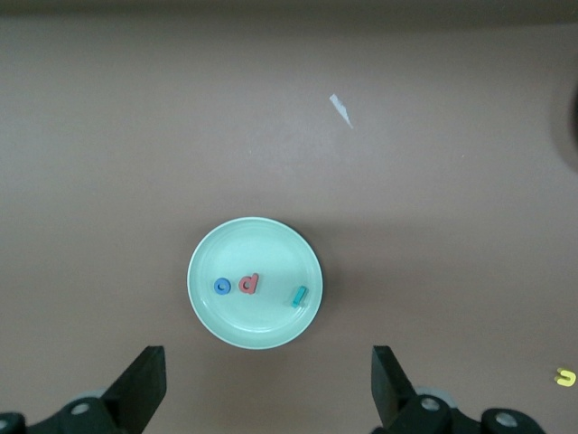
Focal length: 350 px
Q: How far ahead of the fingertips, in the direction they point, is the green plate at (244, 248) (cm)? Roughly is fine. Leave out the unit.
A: 36
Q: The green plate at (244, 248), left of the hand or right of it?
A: left
